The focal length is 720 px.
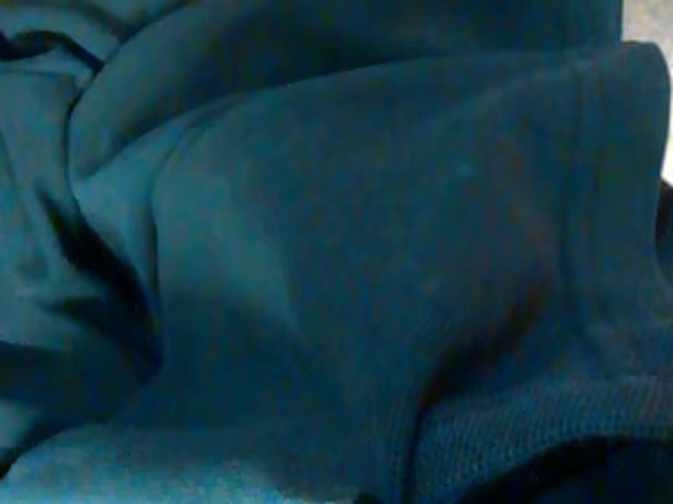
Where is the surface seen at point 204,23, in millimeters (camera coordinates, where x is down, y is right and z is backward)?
(-86, -48, -278)

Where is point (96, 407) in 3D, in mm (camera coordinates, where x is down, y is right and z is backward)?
(68, -103, -322)

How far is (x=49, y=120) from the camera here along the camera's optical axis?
0.31 m

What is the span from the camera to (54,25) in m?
0.30

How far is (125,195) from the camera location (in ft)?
0.96

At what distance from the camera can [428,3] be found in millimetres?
254

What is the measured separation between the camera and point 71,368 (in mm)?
329

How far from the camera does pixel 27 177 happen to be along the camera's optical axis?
314 mm

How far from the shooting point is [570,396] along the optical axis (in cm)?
9.1

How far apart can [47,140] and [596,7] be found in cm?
22.1

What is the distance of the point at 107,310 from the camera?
0.32 meters

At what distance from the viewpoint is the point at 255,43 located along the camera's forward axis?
273 millimetres

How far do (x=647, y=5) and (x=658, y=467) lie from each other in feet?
0.68

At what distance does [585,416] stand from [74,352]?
0.28 meters

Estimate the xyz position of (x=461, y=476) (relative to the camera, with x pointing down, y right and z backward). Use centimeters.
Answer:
(2.8, 1.6, -8.9)

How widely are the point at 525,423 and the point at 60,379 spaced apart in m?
0.28

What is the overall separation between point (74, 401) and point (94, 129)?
11.9 cm

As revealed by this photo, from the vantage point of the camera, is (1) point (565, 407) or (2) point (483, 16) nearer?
(1) point (565, 407)

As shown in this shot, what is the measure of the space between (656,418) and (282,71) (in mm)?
215
